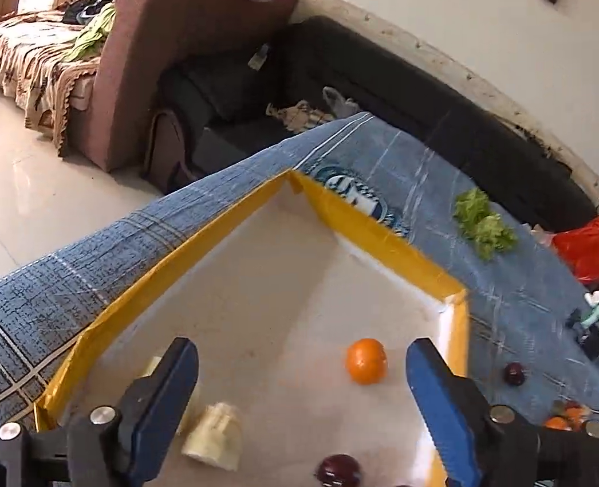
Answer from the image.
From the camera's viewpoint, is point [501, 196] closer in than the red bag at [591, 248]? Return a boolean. false
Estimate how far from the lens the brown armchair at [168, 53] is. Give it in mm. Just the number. 1093
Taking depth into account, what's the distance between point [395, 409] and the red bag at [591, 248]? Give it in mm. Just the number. 1262
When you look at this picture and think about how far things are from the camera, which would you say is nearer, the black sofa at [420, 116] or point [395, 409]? point [395, 409]
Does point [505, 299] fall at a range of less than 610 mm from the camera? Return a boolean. true
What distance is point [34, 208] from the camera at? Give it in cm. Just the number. 106.3
